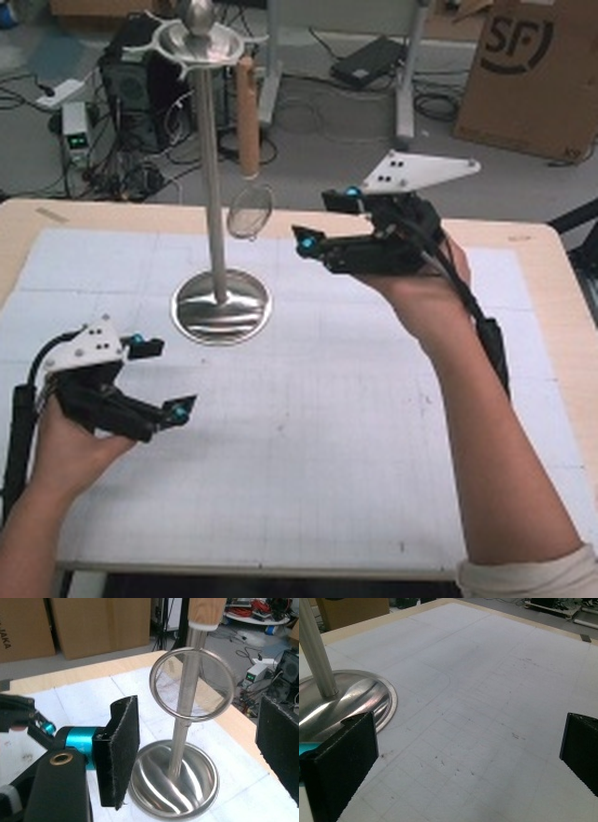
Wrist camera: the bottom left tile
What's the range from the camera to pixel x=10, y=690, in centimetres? About 55.9cm.
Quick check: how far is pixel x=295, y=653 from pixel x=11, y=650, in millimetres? About 1947mm.
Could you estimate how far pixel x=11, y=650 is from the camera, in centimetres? About 176.9cm.
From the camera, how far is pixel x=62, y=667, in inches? About 72.2in.
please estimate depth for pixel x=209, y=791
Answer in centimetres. About 35.1cm.
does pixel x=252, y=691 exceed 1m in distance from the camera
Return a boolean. True
